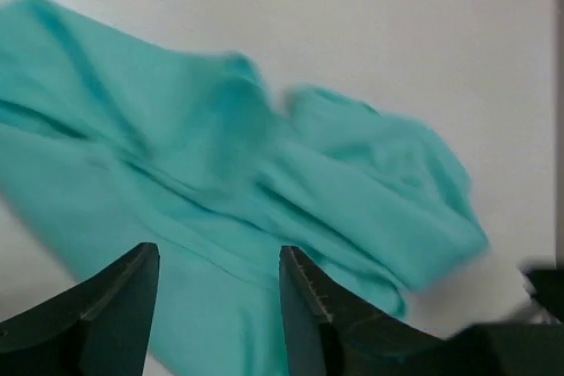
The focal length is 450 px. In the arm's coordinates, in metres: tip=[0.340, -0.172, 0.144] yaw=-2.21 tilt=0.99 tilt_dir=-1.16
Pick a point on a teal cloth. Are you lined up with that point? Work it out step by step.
Teal cloth: pixel (116, 140)
Going straight down, the gripper lands at: (82, 218)
Error right in the image ≈ 0.020 m
Error up in the image ≈ 0.046 m
Image right, in the arm's axes = (cos(yaw), sin(yaw)) = (cos(-2.21), sin(-2.21)) = (-0.597, -0.803)
Image up, in the arm's axes = (-sin(yaw), cos(yaw)) = (0.803, -0.597)
Move = error right × image right + error up × image up = 0.020 × (-0.597, -0.803) + 0.046 × (0.803, -0.597) = (0.025, -0.044) m
Target = tip + move = (0.340, -0.172) + (0.025, -0.044) = (0.365, -0.216) m
Length of the move = √(0.025² + (-0.044)²) = 0.051 m
Lined up (within 0.02 m)? 0.051 ≥ 0.02, so no
